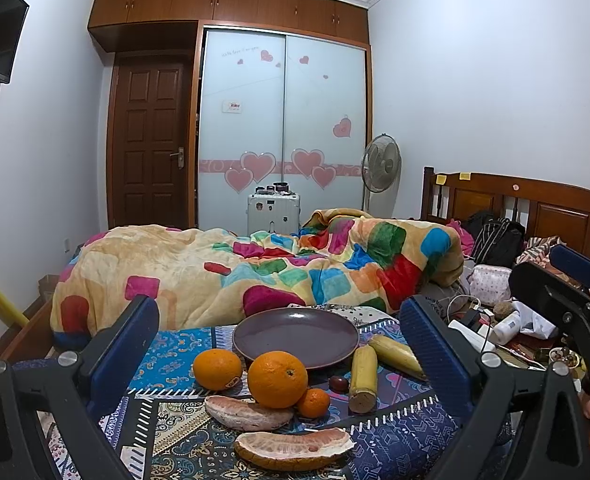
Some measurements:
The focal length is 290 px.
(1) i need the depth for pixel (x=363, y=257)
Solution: Seen from the camera, pixel (x=363, y=257) lies at a depth of 0.95m.
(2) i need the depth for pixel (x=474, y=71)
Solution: Seen from the camera, pixel (x=474, y=71) lies at a depth of 1.25m.
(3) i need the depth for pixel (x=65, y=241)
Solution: Seen from the camera, pixel (x=65, y=241) lies at a depth of 1.69m.
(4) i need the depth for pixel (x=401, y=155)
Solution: Seen from the camera, pixel (x=401, y=155) lies at a depth of 2.08m.
